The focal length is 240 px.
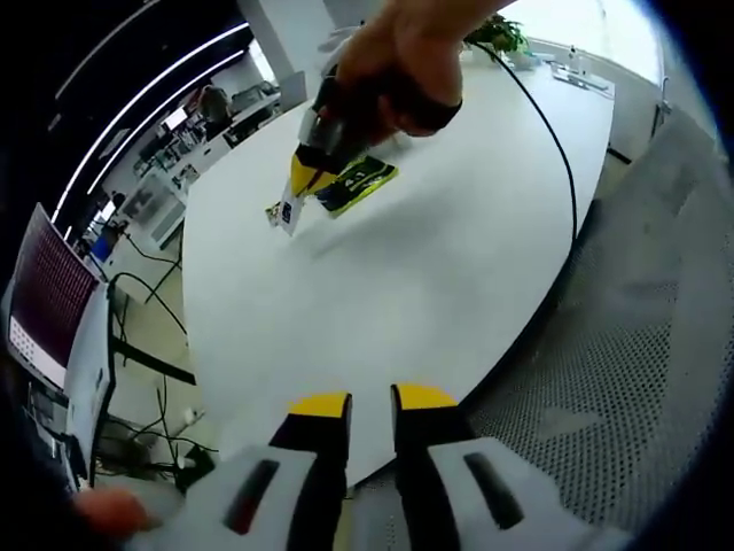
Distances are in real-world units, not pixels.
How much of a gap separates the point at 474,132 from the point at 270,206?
384 millimetres

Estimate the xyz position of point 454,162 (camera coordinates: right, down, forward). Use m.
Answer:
(0.121, -0.164, 0.307)

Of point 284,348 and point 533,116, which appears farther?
point 533,116

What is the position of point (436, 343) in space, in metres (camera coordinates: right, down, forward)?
(0.053, 0.055, 0.188)

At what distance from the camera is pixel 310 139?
0.599ft

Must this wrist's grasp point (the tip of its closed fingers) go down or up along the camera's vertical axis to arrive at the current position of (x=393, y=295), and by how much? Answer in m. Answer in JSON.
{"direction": "up", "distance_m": 0.032}

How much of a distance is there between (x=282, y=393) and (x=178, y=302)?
2.17 meters

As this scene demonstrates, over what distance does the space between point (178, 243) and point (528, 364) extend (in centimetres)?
313.1

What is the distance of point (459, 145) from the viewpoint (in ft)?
1.08

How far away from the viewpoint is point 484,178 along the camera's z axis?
0.896 ft

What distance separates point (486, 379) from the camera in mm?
160

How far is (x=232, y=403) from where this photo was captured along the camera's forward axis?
0.676 ft

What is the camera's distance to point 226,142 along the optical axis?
174.4 centimetres

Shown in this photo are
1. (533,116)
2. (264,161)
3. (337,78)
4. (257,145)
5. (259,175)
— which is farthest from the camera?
(257,145)

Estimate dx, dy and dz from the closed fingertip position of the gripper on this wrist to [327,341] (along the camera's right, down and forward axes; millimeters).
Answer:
(-38, 10, 93)

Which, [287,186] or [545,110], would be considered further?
[545,110]

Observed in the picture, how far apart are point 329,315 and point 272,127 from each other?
0.91 m

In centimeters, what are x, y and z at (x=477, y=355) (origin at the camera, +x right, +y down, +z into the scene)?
(8.5, 6.3, 17.2)

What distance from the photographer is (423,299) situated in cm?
21.2

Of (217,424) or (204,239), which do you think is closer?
(217,424)

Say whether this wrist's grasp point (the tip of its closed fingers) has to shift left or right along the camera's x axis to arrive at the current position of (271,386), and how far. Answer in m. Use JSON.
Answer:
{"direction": "left", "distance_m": 0.096}

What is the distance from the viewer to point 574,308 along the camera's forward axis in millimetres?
158

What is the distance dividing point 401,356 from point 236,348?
0.627 ft

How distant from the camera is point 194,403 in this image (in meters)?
1.05

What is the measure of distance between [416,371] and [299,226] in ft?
0.81

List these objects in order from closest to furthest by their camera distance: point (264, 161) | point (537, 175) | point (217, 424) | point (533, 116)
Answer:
1. point (217, 424)
2. point (537, 175)
3. point (533, 116)
4. point (264, 161)

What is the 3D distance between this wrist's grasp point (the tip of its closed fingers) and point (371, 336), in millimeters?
84
